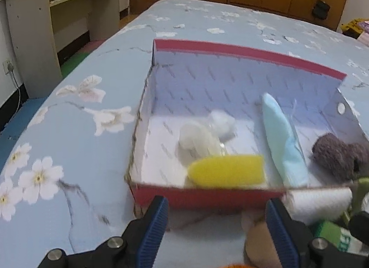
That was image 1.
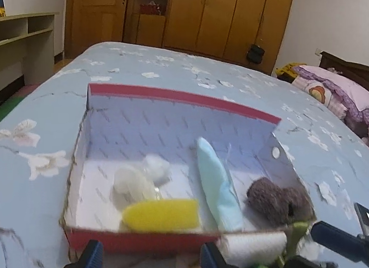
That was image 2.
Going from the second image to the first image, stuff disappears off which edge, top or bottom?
top
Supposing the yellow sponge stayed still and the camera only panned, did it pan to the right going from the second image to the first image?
no
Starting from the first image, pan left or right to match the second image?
right
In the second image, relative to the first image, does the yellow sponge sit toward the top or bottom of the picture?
bottom
